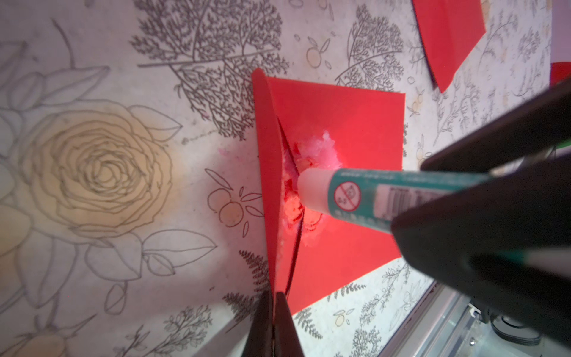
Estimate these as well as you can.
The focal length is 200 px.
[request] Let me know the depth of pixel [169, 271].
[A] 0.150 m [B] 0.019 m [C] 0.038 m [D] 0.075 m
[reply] D
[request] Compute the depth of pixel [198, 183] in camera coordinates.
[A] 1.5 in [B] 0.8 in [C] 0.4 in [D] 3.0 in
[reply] D
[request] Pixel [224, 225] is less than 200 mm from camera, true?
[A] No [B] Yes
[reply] B
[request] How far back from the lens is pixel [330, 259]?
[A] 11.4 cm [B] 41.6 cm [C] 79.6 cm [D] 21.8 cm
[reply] A
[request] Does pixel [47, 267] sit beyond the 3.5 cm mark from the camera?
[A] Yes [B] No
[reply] A
